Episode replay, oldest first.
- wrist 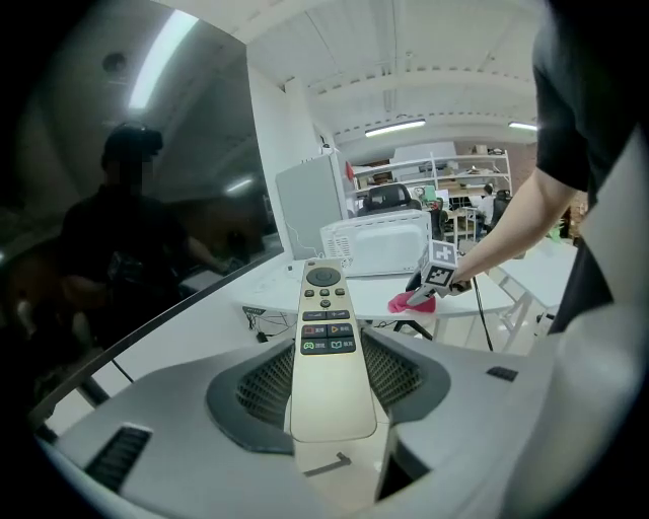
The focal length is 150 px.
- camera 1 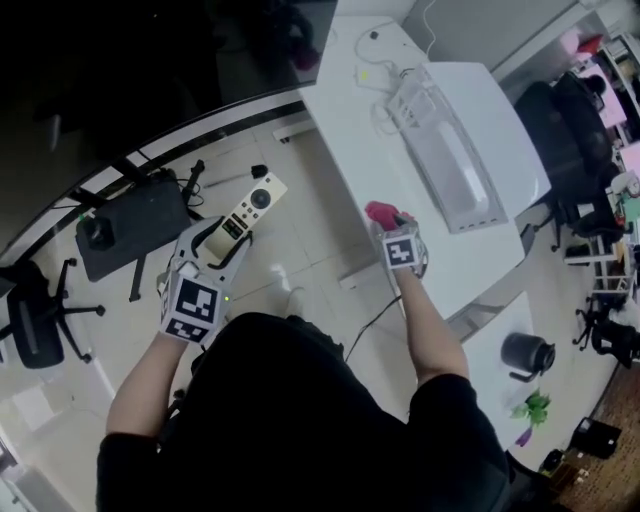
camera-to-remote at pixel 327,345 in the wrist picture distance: 0.100 meters
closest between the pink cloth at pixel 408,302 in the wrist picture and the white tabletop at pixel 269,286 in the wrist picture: the pink cloth
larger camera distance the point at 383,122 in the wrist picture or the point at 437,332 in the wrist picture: the point at 383,122 in the wrist picture
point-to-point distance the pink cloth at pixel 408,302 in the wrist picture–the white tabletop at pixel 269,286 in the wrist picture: 0.708 meters
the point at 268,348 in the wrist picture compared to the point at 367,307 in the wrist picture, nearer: the point at 268,348 in the wrist picture
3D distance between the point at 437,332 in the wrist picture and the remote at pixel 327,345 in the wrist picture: 0.817 meters
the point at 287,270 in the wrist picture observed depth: 1.030 meters
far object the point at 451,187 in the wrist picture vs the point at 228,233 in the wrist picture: the point at 451,187 in the wrist picture
